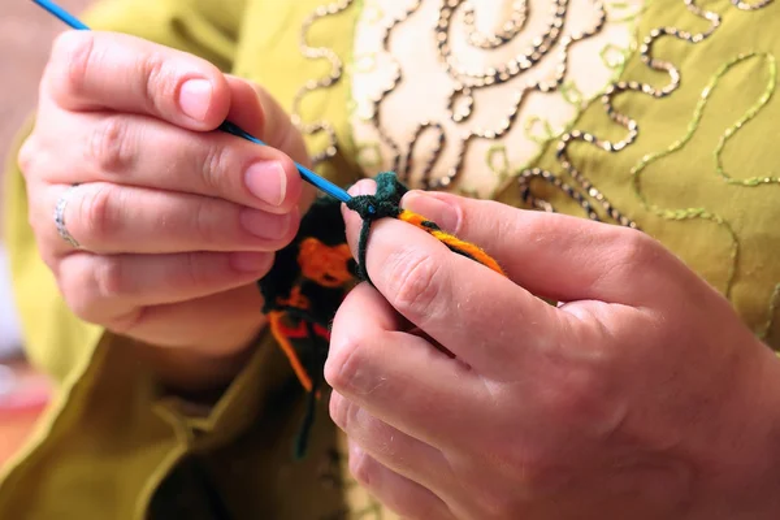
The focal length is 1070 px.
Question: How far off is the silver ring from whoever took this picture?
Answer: 12.6in

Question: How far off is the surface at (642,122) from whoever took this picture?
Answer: 12.7in

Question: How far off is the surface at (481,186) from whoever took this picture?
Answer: 13.3in

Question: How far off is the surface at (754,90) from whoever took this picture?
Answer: 12.2in

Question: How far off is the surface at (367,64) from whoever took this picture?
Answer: 13.9in

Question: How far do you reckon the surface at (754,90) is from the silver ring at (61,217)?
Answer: 8.2in

